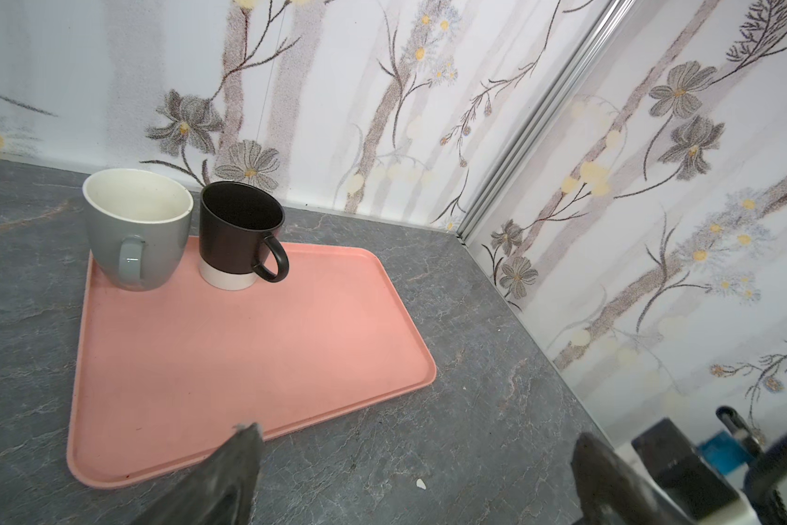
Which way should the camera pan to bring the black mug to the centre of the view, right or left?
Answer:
left
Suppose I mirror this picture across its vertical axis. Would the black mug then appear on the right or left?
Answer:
right
